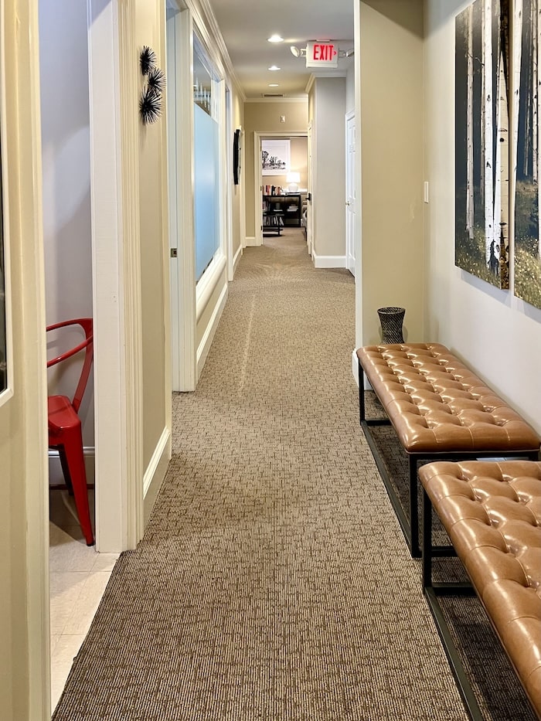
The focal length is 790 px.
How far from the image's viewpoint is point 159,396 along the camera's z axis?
352cm

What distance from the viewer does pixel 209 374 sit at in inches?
216

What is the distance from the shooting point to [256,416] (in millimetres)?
4469

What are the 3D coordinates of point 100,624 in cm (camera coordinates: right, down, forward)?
(-51, 78, 233)

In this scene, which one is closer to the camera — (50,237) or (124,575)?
(124,575)

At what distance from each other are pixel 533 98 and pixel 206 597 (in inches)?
75.9

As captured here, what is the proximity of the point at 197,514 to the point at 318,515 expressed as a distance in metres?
0.48

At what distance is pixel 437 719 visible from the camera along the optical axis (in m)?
1.87

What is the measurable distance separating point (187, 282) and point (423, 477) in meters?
2.87

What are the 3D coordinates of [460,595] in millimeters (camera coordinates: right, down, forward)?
(590, 731, 2447)

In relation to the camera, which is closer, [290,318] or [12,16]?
[12,16]

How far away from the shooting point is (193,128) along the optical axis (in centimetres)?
505

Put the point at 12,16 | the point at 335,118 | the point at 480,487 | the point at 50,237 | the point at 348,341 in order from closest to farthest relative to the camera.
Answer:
the point at 12,16 < the point at 480,487 < the point at 50,237 < the point at 348,341 < the point at 335,118

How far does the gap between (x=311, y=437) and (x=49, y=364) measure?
4.75ft

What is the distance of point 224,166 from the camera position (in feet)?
28.8

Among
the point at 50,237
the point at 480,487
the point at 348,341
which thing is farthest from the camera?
the point at 348,341

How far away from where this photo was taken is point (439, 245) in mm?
4344

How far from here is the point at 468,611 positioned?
7.74 ft

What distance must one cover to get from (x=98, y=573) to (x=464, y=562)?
4.35ft

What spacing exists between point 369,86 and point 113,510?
3.04 metres

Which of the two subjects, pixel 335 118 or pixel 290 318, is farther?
pixel 335 118

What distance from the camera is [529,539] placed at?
6.31ft

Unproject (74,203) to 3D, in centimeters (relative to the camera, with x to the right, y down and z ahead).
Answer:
(-83, -66, 333)
